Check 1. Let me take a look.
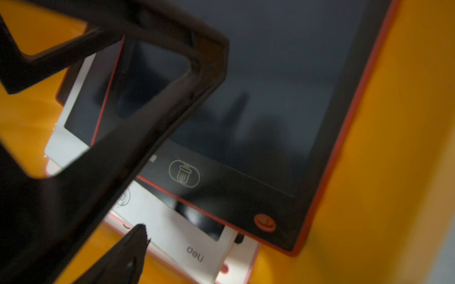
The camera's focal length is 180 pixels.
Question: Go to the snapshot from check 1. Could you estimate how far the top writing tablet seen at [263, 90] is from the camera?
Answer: 9.3 centimetres

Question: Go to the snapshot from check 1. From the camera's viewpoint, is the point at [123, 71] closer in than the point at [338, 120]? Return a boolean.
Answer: false

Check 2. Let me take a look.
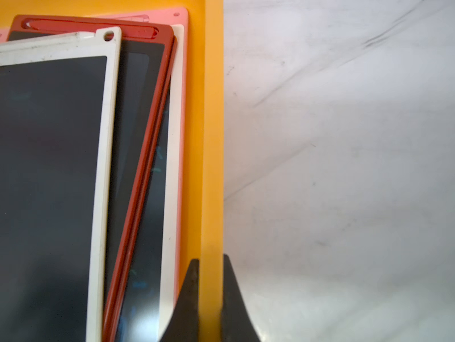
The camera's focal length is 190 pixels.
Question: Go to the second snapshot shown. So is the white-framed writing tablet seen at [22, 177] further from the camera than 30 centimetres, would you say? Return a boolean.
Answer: false

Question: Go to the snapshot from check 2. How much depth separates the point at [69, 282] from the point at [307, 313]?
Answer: 3.8 centimetres

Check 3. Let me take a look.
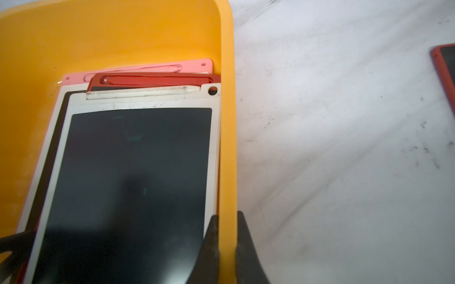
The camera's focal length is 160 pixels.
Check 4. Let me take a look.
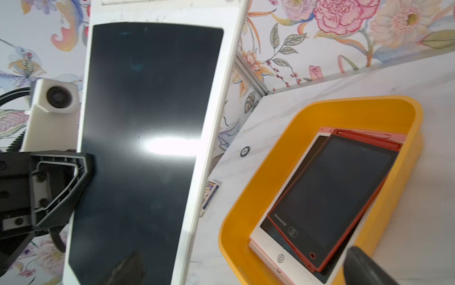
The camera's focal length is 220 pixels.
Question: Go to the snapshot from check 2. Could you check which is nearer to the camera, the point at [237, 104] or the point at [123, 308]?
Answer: the point at [123, 308]

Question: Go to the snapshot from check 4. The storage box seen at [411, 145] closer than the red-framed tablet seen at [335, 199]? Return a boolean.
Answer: true

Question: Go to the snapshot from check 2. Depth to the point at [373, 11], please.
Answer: 17.7 centimetres

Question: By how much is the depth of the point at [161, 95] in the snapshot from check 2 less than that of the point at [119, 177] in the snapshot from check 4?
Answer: 3.3 centimetres

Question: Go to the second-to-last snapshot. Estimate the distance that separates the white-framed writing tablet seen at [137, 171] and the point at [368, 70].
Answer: 21.9 centimetres

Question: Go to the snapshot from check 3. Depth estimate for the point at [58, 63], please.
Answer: 17.3 centimetres

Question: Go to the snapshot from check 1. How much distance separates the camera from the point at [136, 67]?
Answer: 11.4 centimetres

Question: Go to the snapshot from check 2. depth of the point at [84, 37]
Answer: 11.7 centimetres

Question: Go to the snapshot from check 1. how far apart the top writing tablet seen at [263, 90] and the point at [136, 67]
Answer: 8.5 centimetres

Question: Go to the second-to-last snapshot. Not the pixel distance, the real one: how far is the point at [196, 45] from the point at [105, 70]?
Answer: 10.4 centimetres

